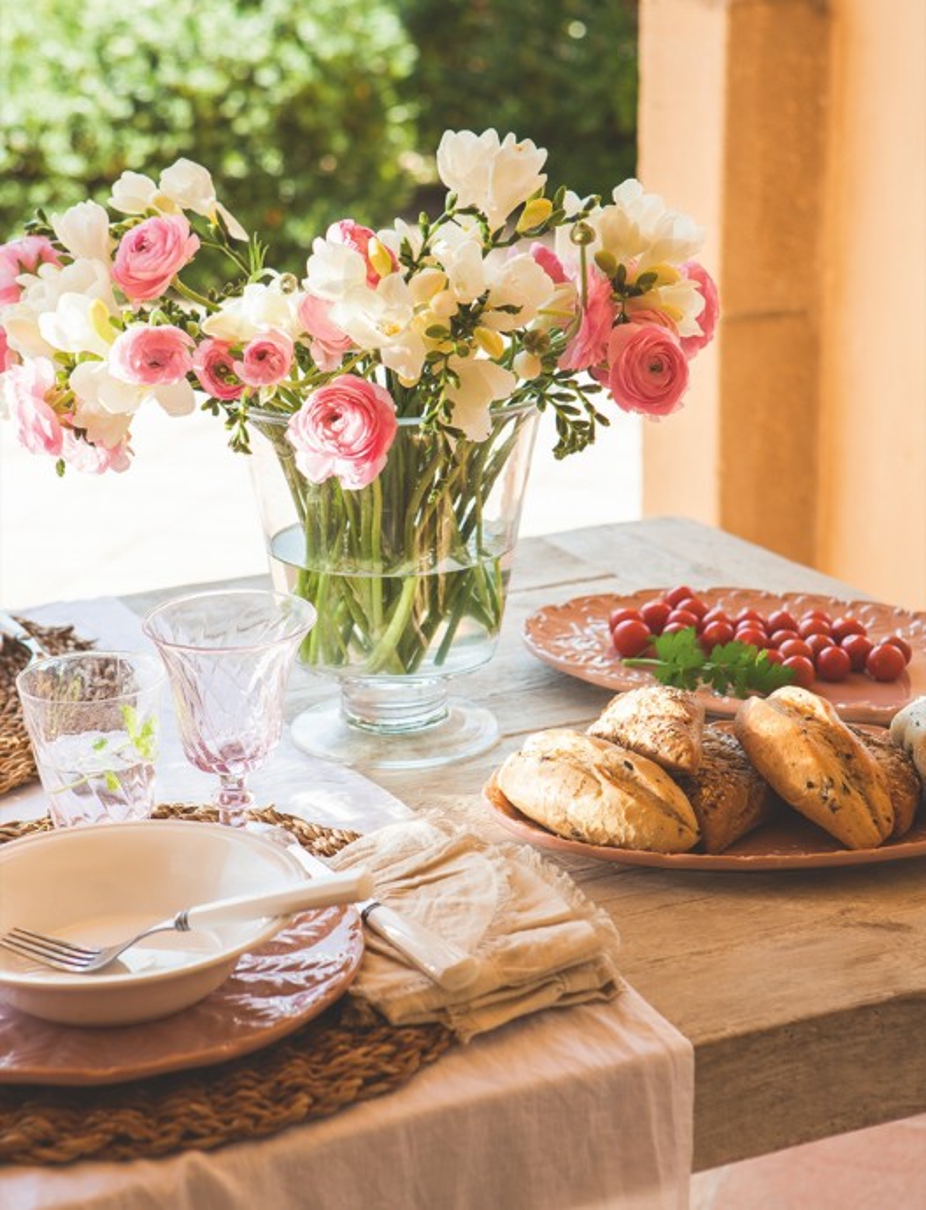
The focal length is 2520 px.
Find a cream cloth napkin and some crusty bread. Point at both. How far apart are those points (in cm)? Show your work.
Cream cloth napkin: at (483, 923), depth: about 149.4 cm
Crusty bread: at (597, 793), depth: about 161.0 cm
Offset across the image: about 10.1 cm
Depth offset = 161.0 - 149.4 = 11.6 cm
Distance = sqrt(offset across the image^2 + depth offset^2) = sqrt(10.1^2 + 11.6^2) = 15.4 cm
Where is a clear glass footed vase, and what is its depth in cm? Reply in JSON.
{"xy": [397, 584], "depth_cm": 180.5}
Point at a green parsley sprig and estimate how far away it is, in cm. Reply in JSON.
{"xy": [712, 667], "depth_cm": 187.4}
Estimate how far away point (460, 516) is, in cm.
180.4
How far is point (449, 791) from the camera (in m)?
1.769
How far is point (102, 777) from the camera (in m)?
1.615
